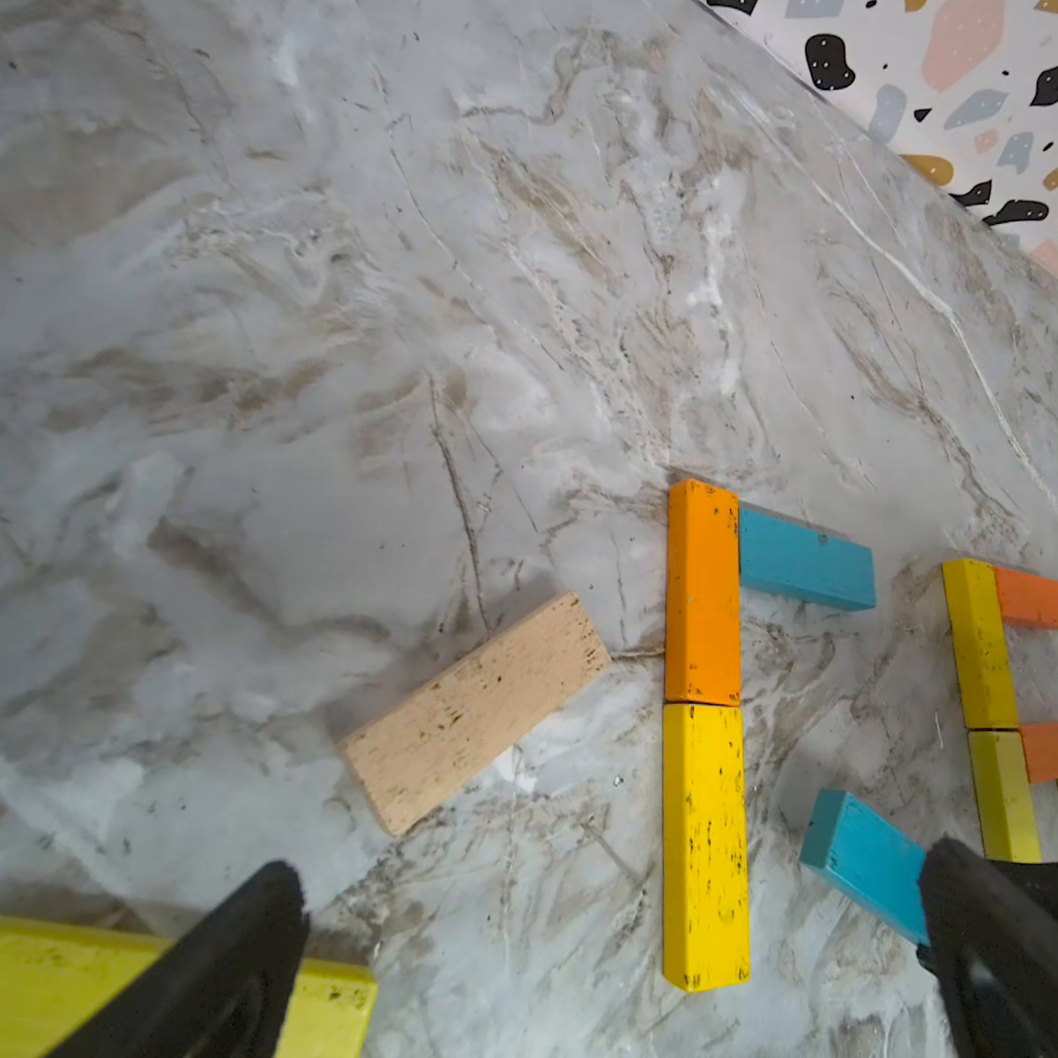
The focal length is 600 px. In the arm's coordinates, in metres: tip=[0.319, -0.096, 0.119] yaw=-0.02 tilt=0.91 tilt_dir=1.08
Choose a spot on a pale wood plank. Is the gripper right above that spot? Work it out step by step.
Pale wood plank: at (478, 710)
Where the gripper would land: (414, 824)
Gap right in the image ~ 0.013 m
Gap up in the image ~ 0.032 m
Image right, in the arm's axes = (cos(yaw), sin(yaw)) = (cos(-0.02), sin(-0.02)) = (1.000, -0.020)
Image up, in the arm's axes = (-sin(yaw), cos(yaw)) = (0.020, 1.000)
Move = gap right * image right + gap up * image up = 0.013 * (1.000, -0.020) + 0.032 * (0.020, 1.000) = (0.014, 0.032) m
Target = tip + move = (0.319, -0.096) + (0.014, 0.032) = (0.333, -0.064) m
Length of the move = sqrt(0.014**2 + 0.032**2) = 0.035 m
Lined up (within 0.02 m)? 0.035 >= 0.02, so no
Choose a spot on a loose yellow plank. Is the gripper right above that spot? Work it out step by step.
Loose yellow plank: at (28, 981)
Where the gripper would land: (414, 824)
Gap right in the image ~ -0.084 m
Gap up in the image ~ -0.024 m
Image right, in the arm's axes = (cos(yaw), sin(yaw)) = (cos(-0.02), sin(-0.02)) = (1.000, -0.020)
Image up, in the arm's axes = (-sin(yaw), cos(yaw)) = (0.020, 1.000)
Move = gap right * image right + gap up * image up = -0.084 * (1.000, -0.020) + (-0.024) * (0.020, 1.000) = (-0.084, -0.022) m
Target = tip + move = (0.319, -0.096) + (-0.084, -0.022) = (0.235, -0.118) m
Length of the move = sqrt((-0.084)**2 + (-0.022)**2) = 0.087 m
Lined up (within 0.02 m)? 0.087 >= 0.02, so no
